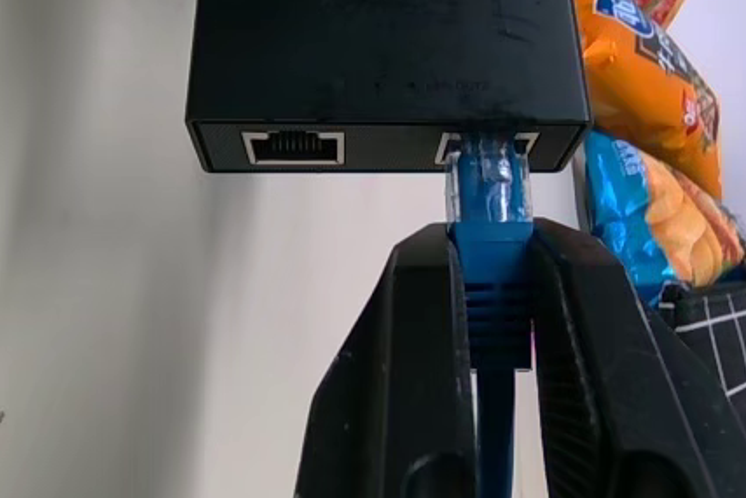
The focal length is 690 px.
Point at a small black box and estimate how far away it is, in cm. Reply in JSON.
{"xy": [386, 14], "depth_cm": 11.6}
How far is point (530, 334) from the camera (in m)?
0.10
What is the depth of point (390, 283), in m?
0.08
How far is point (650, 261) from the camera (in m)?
0.35
